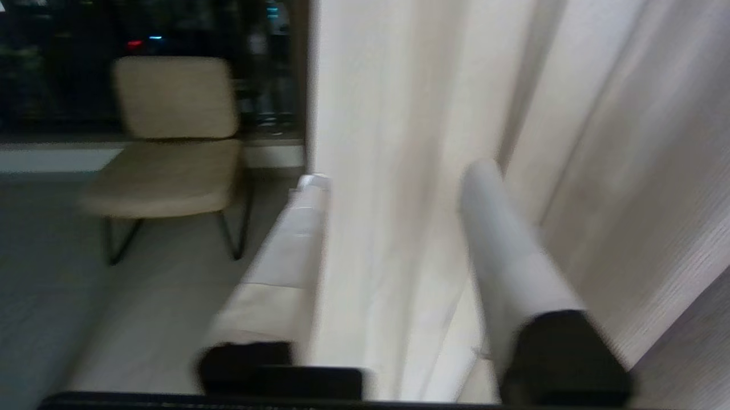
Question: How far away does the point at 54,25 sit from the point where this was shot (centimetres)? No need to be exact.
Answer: 176 centimetres.

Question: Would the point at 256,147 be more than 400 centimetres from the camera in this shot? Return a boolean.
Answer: False

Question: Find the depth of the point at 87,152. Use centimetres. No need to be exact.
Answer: 205 centimetres.

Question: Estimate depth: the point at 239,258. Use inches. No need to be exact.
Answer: 69 inches.

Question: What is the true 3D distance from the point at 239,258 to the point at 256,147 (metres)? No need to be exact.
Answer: 0.71 metres.

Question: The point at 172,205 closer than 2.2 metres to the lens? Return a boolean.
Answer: True

